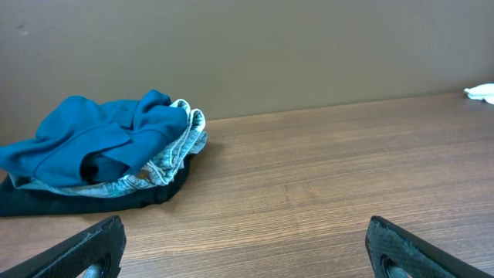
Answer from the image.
Looking at this frame, should the TCP go left to align with the blue garment @ (x=124, y=130)? True or false?
True
Looking at this frame, should the TCP go left to align with the black garment @ (x=23, y=201)? True or false?
True
How far ahead of the fingertips is the blue garment @ (x=124, y=130), measured along the gripper's pointing direction?
0.273 m
